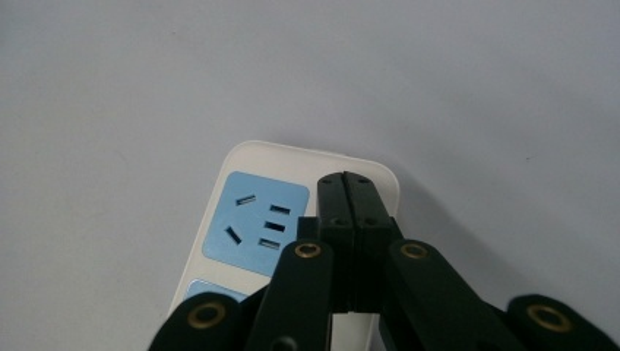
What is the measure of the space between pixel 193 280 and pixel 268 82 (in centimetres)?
10.6

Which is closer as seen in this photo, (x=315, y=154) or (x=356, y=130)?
(x=315, y=154)

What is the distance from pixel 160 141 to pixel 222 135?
0.038 m

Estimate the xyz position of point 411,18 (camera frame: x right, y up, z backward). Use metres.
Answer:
(0.053, 0.081, -0.164)

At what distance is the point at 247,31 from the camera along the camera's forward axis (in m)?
0.186

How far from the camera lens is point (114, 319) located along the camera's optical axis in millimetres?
147

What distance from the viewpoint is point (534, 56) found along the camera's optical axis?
0.471 feet

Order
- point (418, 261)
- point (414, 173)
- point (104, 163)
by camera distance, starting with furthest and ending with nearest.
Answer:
1. point (104, 163)
2. point (414, 173)
3. point (418, 261)

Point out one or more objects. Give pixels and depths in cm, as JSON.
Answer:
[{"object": "end blue socket", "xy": [255, 220], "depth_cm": 11.6}]

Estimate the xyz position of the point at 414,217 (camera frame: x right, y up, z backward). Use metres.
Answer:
(0.044, -0.018, -0.134)

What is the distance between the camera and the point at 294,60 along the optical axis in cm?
17.2

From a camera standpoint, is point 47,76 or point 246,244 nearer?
point 246,244

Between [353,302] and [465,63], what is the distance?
0.420ft

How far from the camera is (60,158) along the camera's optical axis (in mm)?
186

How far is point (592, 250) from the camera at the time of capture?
0.117 metres

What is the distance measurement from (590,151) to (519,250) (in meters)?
0.050

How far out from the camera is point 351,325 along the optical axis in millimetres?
91

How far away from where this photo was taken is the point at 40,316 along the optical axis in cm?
15.6
